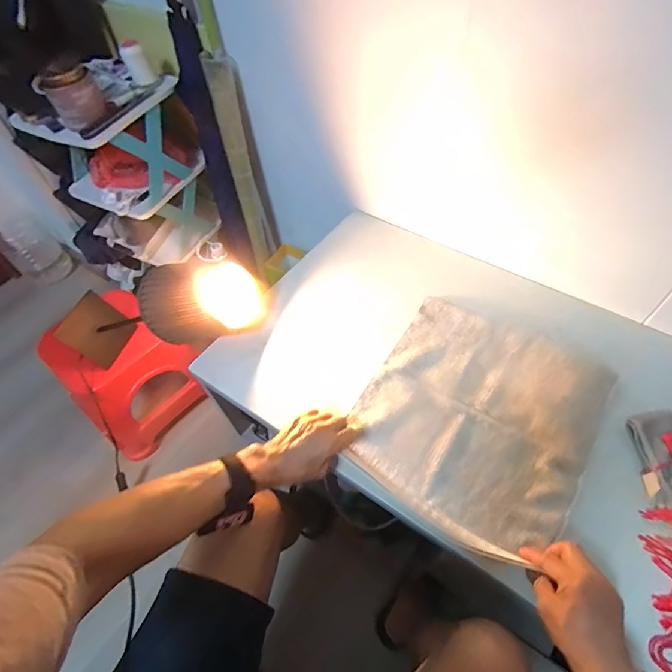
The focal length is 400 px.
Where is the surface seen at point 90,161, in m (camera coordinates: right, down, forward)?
(-0.517, -0.366, 0.896)

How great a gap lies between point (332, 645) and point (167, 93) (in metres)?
1.145

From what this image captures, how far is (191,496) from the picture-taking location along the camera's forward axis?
1.333 feet

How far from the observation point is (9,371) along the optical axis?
116.2cm

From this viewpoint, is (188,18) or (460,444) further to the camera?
(188,18)

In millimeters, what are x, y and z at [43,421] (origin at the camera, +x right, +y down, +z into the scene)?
(-790, 234, 1122)

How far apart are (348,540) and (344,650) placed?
0.651ft

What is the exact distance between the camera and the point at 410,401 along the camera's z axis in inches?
23.88

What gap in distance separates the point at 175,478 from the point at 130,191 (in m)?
0.709

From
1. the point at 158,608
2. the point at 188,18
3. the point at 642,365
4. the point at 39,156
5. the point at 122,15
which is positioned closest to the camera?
the point at 158,608

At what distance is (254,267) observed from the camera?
107.2cm

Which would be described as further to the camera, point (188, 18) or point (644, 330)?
point (188, 18)

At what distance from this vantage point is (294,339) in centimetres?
72.0

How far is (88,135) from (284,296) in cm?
45.0

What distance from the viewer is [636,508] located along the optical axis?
0.507 meters

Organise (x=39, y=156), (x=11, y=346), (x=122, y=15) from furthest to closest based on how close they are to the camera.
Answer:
(x=11, y=346) → (x=39, y=156) → (x=122, y=15)

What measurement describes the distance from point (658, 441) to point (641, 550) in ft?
0.487

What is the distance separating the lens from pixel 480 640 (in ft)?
1.365

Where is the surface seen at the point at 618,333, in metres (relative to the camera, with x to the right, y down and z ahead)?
(0.493, -0.003, 0.678)

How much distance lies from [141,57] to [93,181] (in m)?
0.270

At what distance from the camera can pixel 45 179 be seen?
1.171m

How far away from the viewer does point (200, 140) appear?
0.913 meters

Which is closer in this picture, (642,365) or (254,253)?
(642,365)
